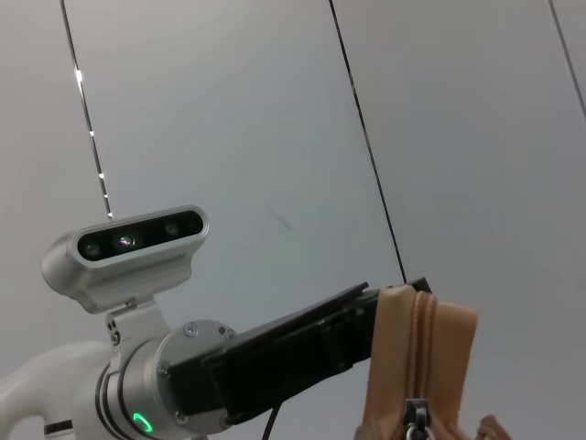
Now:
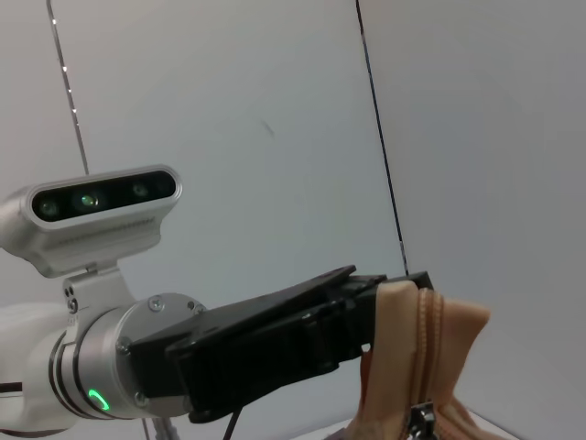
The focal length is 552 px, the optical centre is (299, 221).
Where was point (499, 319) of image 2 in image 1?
[525, 397]
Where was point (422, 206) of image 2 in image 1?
[440, 290]
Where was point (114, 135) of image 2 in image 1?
hidden
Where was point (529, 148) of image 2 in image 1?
[533, 231]
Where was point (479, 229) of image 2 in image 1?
[496, 309]
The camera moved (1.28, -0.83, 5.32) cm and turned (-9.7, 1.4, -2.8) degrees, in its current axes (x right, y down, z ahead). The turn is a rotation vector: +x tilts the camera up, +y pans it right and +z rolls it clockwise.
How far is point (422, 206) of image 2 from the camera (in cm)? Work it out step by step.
Match in image 1: (440, 290)
Lens distortion: small
Without the rotation = (440, 290) rotated by (9.7, -1.4, 2.8) degrees = (423, 202)
Parallax in y = 202 - 206 = -4 px, too small to triangulate
Depth ≈ 76.2 cm
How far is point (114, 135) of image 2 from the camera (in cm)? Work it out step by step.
Match in image 1: hidden, so can't triangulate
Depth ≈ 69.8 cm
